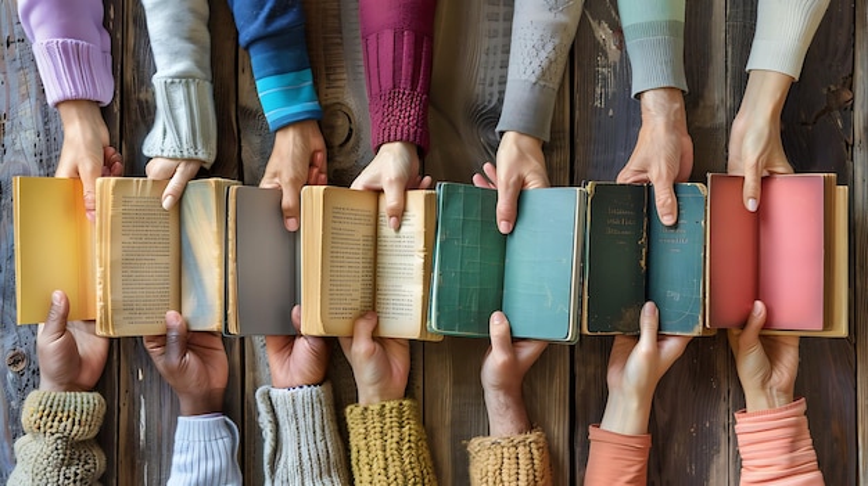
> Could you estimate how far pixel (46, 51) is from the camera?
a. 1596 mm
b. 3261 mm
a
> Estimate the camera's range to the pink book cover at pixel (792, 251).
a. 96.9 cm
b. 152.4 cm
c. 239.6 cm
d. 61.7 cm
b
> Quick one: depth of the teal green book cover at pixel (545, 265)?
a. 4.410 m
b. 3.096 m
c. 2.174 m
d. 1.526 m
d
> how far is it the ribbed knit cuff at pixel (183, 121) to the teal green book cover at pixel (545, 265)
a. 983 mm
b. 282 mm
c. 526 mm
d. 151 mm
c
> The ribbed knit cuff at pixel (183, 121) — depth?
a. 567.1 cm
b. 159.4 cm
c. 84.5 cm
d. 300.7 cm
b
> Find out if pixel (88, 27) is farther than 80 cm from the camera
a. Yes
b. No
a
